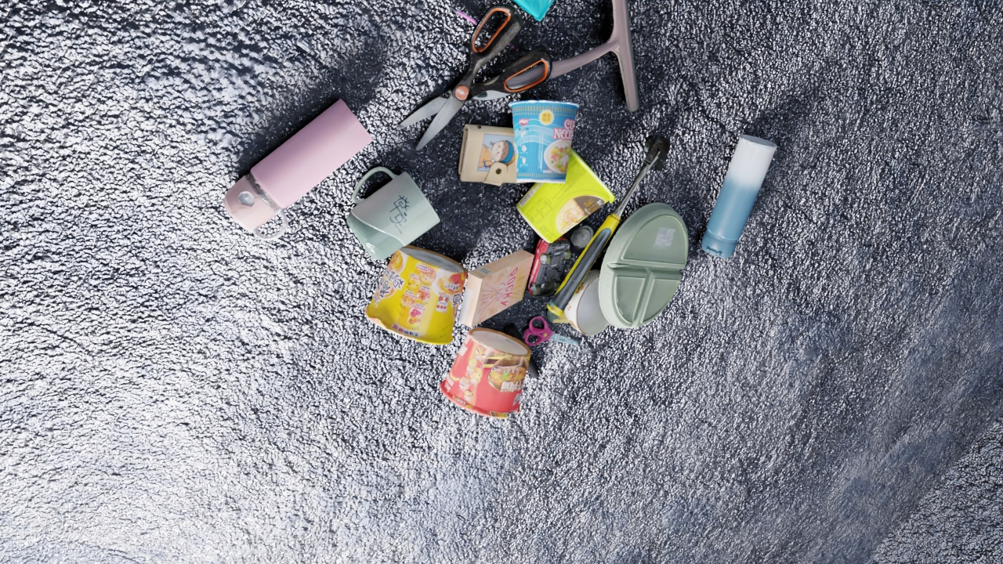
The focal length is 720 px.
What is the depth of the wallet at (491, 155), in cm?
105.1
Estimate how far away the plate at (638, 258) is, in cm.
124.0
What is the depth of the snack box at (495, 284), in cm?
111.5
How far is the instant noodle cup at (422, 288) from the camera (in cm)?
104.6
